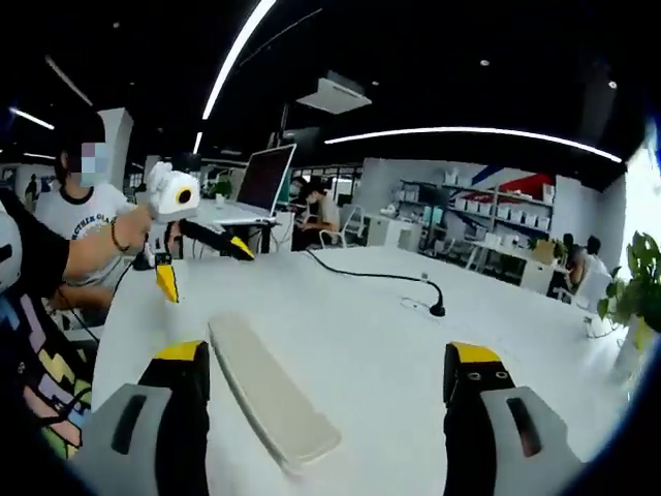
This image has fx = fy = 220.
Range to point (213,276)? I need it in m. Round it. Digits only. 0.47
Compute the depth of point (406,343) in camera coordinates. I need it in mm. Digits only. 316
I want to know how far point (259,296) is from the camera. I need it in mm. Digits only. 421
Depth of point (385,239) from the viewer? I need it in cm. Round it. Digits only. 345
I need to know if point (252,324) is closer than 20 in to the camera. yes
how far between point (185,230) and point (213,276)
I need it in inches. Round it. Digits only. 8
